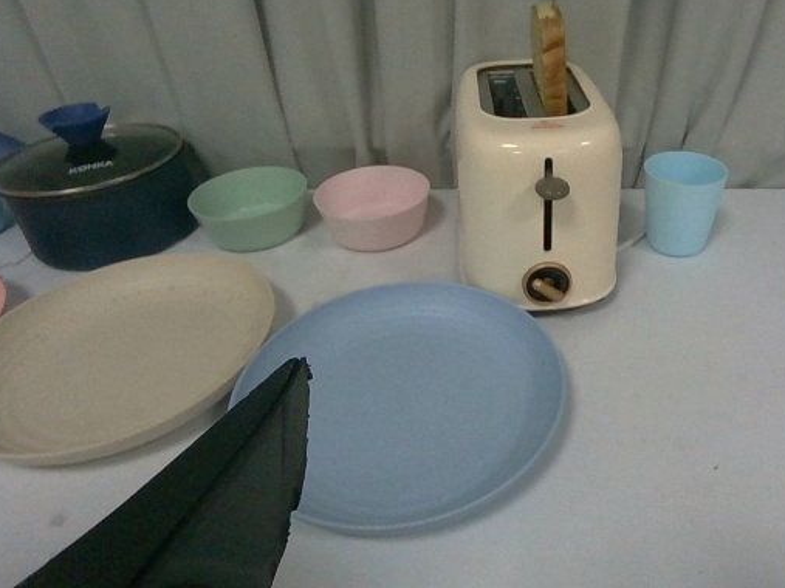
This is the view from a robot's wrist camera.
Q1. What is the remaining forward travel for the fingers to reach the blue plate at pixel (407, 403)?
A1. ~23.4 cm

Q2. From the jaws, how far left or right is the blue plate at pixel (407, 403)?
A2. Left: 6.4 cm

